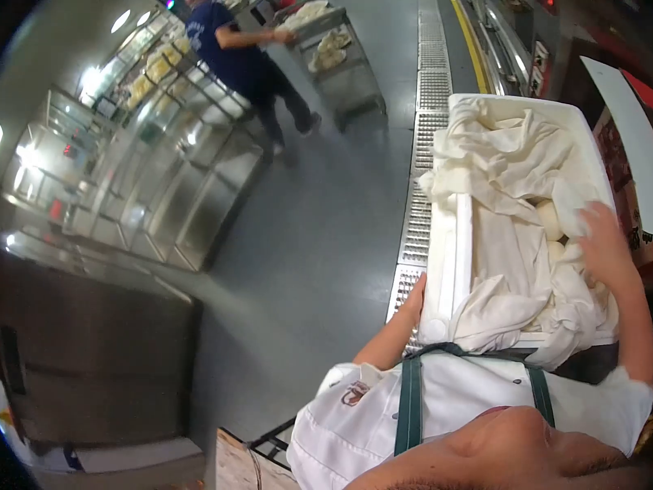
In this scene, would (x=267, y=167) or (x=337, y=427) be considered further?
(x=267, y=167)

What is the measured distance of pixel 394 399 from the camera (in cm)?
23.2

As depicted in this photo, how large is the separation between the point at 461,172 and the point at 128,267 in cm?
264.0

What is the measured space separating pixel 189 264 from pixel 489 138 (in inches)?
77.85

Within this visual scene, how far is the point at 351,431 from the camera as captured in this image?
19.9 centimetres

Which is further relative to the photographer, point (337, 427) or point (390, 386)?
point (390, 386)

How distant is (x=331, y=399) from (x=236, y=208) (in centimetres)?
172.3

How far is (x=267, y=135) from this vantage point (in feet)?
5.899

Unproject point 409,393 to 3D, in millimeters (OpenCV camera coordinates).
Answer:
(88, 162, 230)

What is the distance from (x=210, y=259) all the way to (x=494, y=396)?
73.65 inches

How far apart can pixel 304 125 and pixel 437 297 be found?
1651mm

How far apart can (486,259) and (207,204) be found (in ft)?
6.452

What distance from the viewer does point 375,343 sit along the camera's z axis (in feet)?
1.474

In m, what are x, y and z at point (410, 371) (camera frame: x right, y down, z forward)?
(0.103, 0.158, 0.272)

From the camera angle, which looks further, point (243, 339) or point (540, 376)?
point (243, 339)

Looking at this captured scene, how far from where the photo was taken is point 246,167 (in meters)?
1.867

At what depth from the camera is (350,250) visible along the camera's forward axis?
4.721 ft

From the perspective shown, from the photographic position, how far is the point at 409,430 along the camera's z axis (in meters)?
0.173

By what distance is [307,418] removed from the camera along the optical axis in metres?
0.228

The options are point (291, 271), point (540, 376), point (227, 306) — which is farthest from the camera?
point (227, 306)

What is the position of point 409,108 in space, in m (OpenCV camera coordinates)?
(0.586, -0.997, 1.563)

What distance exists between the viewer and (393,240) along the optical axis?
1.396 meters

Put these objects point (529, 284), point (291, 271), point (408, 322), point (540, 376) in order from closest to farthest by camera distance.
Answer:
1. point (540, 376)
2. point (529, 284)
3. point (408, 322)
4. point (291, 271)
